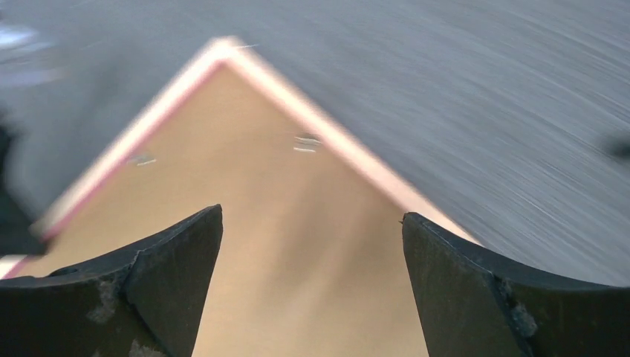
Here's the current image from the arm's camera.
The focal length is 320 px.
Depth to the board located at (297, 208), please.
About 26.1 cm
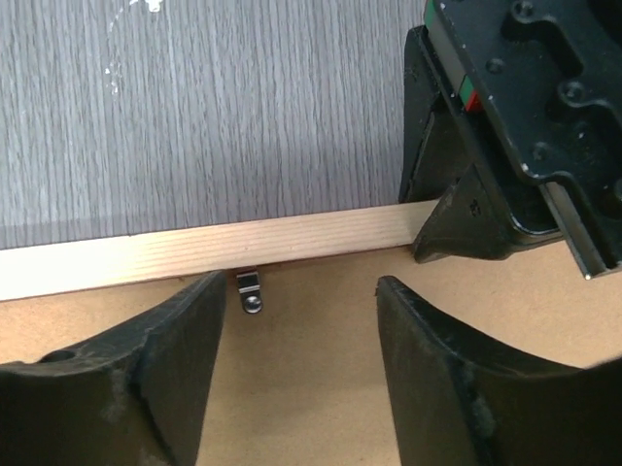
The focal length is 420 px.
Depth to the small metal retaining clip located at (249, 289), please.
About 15.2 cm
